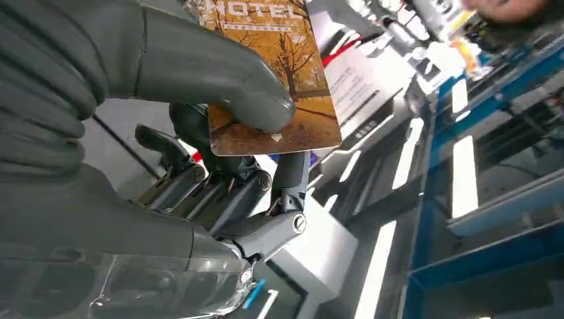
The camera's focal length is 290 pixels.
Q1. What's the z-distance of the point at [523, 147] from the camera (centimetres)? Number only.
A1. 277.1

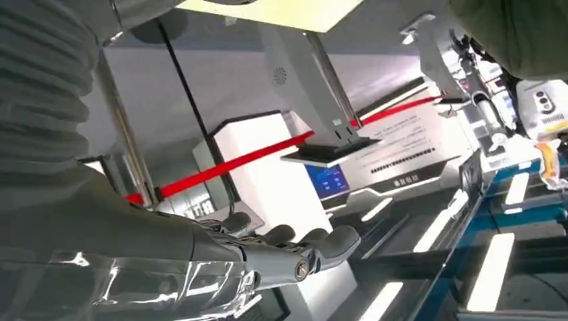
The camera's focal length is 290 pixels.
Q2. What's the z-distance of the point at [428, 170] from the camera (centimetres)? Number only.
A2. 646.7

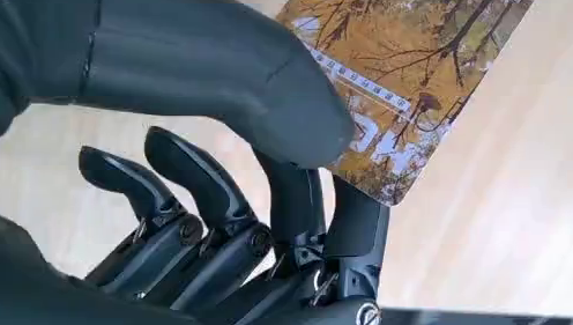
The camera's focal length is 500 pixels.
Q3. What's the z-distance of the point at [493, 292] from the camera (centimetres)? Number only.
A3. 38.2

